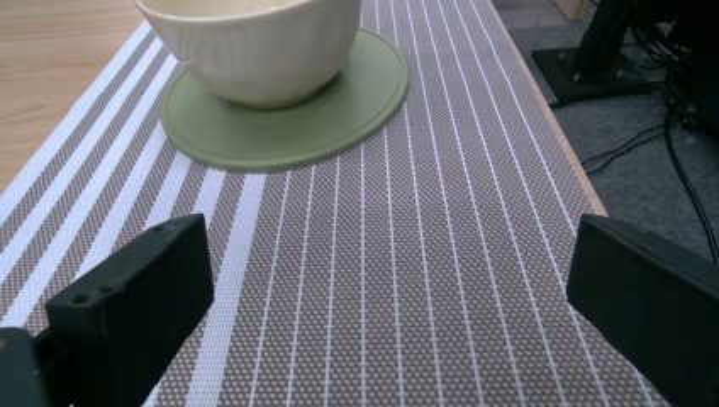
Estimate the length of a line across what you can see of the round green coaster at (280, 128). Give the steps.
Real span ≈ 14.7 cm
Edge pixels: (168, 137), (407, 79)
Span in pixels = √((407 − 168)² + (137 − 79)²) = 246 px
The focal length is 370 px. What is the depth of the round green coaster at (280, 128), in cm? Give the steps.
Distance from the camera = focal length × real span ÷ span in pixels = 370 × 14.7 ÷ 246 = 22.1 cm
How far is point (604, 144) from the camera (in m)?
1.087
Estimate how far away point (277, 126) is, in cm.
21.1
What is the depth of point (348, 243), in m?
0.162
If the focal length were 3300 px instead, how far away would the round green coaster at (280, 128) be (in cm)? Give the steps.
Distance from the camera = focal length × real span ÷ span in pixels = 3300 × 14.7 ÷ 246 = 197.2 cm
